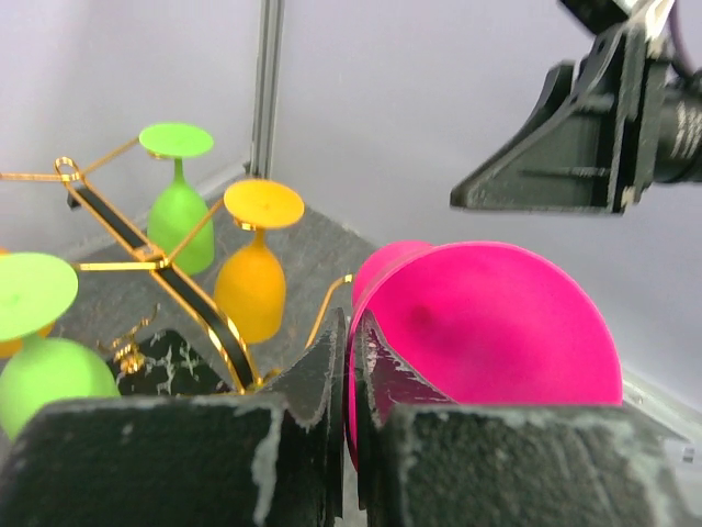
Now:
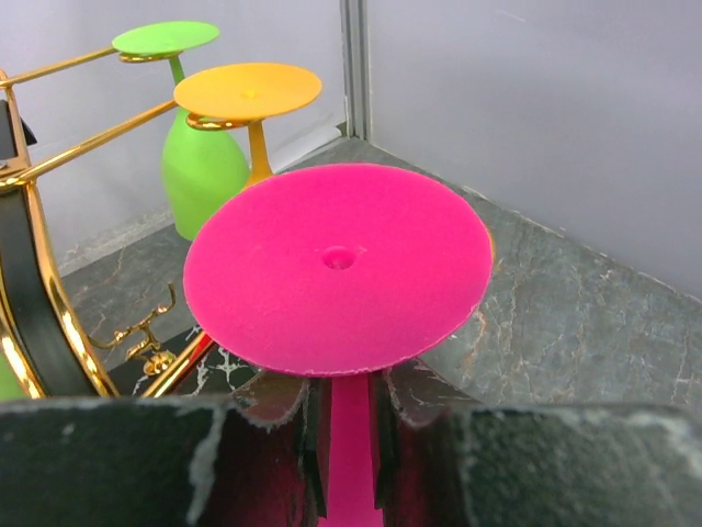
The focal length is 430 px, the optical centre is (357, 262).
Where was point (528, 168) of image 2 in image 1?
[391, 217]
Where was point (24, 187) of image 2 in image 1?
[170, 265]
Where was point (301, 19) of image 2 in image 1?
[227, 86]
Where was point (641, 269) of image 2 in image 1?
hidden
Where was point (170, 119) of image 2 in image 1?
[118, 161]
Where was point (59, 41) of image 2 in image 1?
[44, 102]
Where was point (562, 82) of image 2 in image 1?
[415, 167]
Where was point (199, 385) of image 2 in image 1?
[170, 377]
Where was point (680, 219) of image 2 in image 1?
hidden
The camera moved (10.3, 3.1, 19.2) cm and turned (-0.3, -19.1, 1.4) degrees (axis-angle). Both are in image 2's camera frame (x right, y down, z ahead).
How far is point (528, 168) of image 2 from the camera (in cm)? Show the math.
In image 1: (391, 217)
Lens distortion: small
With the camera's turn undone = (391, 217) rotated by (0.3, 19.1, -1.4) degrees = (544, 208)
Shift in y = 208 - 168 = 40 px
Pixels from centre = 208 - 262 = -54 px
Depth = (focal length × move down - pixels from centre × move ahead) / shift = (430 × 3.1 - (-54) × 19.2) / 40 = (1333 - (-1036.8)) / 40 = 2369.8 / 40 = 59.2 cm
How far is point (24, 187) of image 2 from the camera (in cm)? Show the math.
In image 1: (170, 265)
Lens distortion: small
With the camera's turn undone = (170, 265) rotated by (0.3, 19.1, -1.4) degrees = (324, 265)
Shift in x = 324 - 24 = 300 px
Pixels from centre = 324 - 357 = -33 px
Depth = (focal length × move right - pixels from centre × move ahead) / shift = (430 × 10.3 - (-33) × 19.2) / 300 = (4429 - (-633.6)) / 300 = 5062.6 / 300 = 16.9 cm
